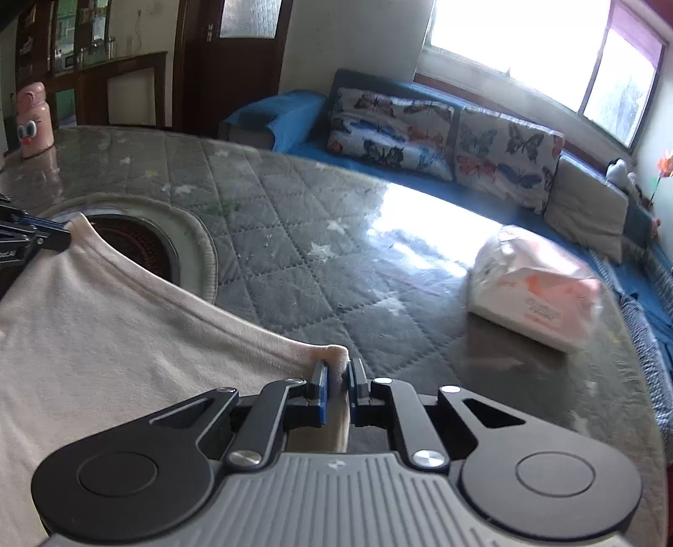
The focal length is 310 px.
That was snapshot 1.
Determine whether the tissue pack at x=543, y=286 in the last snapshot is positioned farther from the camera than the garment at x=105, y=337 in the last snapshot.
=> yes
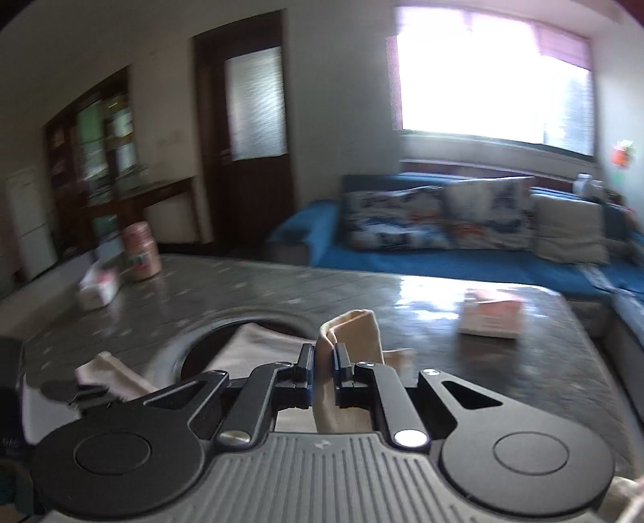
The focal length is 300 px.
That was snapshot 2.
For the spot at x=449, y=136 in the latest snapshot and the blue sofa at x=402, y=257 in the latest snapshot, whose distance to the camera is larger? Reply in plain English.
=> I'd go with the spot at x=449, y=136 in the latest snapshot.
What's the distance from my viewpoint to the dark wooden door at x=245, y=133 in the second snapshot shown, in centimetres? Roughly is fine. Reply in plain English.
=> 240 cm or so.
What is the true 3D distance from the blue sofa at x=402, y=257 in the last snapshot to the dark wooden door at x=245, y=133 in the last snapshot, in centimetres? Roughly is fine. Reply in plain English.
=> Just about 185 cm.
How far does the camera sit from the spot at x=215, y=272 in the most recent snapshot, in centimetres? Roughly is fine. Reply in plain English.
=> The camera is 74 cm from the spot at x=215, y=272 in the most recent snapshot.
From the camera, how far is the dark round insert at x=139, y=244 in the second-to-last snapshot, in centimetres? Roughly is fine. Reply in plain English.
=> The camera is 23 cm from the dark round insert at x=139, y=244 in the second-to-last snapshot.
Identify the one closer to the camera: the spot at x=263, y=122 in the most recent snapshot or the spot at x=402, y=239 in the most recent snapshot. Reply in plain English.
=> The spot at x=402, y=239 in the most recent snapshot is closer.
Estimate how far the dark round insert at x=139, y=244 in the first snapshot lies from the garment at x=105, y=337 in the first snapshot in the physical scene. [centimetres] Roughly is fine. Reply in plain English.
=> 10 cm
